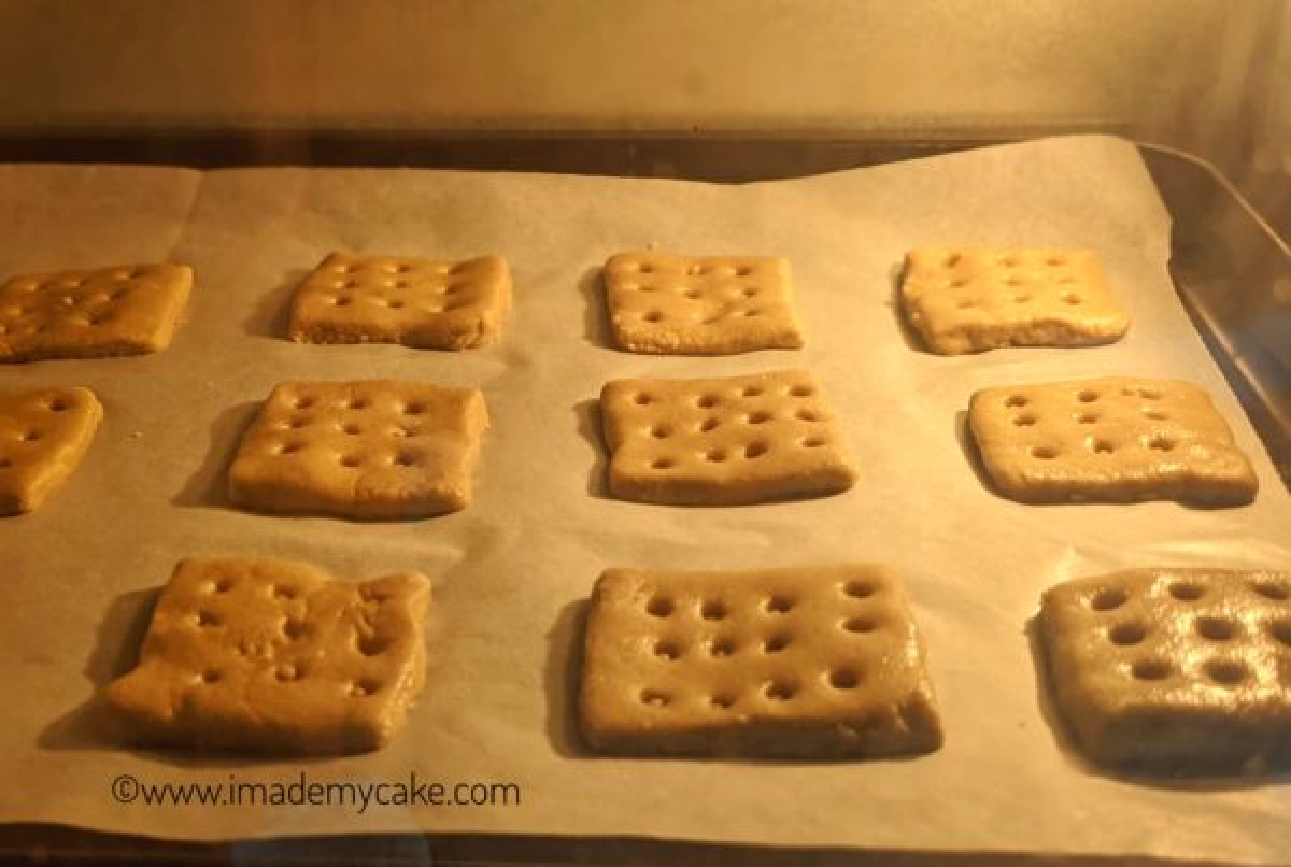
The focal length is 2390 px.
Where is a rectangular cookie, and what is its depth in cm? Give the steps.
Pixel: (756, 665)
Edges: (584, 661), (924, 670)
Size in the image = sqrt((924 - 584)^2 + (670 - 661)^2) = 340 px
Actual size ≈ 6.0 cm
Distance = focal length * actual size / size in the image = 2390 * 6.0 / 340 = 42.2 cm
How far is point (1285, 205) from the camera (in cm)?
53.6
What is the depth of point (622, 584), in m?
0.441
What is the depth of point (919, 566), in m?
0.450
